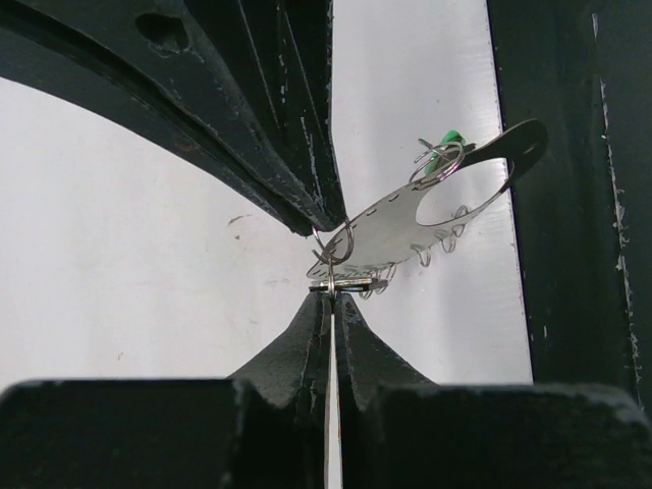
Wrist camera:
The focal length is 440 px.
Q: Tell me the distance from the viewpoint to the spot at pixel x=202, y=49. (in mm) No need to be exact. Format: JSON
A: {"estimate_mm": 83}
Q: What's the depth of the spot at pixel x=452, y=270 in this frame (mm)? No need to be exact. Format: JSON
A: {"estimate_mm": 323}
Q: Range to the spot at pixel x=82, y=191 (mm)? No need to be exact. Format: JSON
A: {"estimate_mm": 496}
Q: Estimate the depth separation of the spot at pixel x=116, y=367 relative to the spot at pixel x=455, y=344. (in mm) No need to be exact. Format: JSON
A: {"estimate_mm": 165}
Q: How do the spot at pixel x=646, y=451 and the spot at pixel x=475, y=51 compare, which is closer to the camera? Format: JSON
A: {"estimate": "spot at pixel x=646, y=451"}
